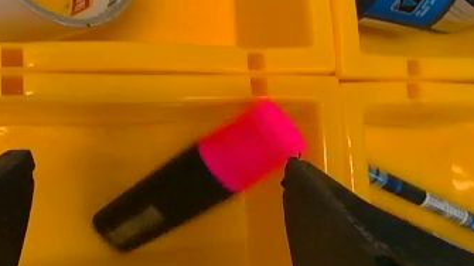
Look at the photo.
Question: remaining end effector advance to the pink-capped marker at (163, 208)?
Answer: ~1 inch.

